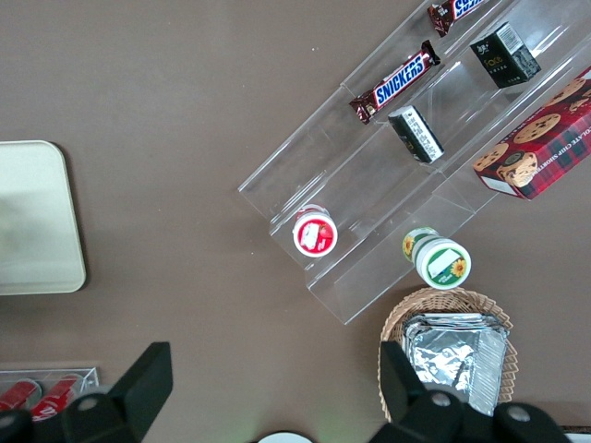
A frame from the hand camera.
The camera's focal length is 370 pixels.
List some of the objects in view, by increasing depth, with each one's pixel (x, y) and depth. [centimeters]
1. white green lidded jar: [442, 263], 36.9 cm
2. chocolate bar: [407, 122], 40.5 cm
3. white round object: [315, 234], 40.8 cm
4. chocolate bar: [366, 105], 48.5 cm
5. silver foil package: [462, 354], 58.3 cm
6. clear plastic tray: [375, 193], 59.9 cm
7. wicker basket: [427, 300], 61.6 cm

